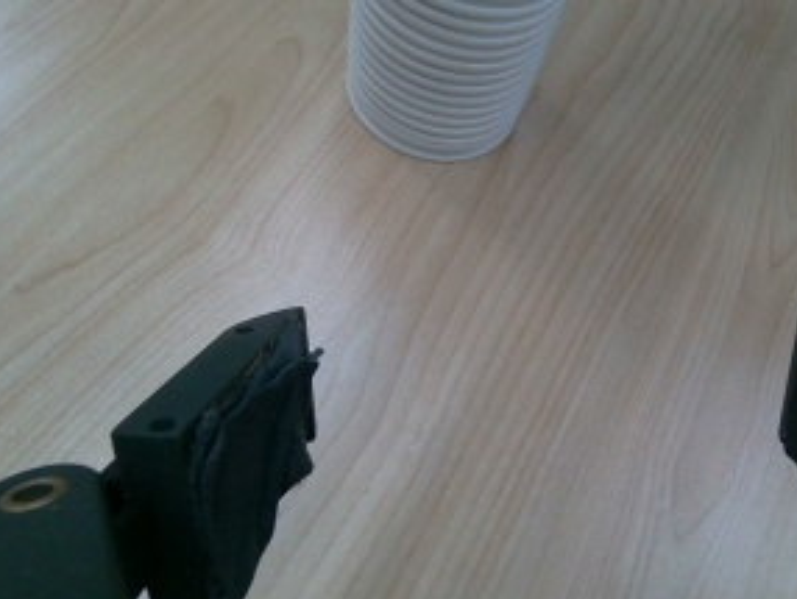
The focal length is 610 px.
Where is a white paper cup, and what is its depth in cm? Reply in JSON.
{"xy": [444, 54], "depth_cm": 19.2}
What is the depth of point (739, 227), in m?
0.265
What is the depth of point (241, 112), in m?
0.228
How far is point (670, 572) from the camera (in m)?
0.201
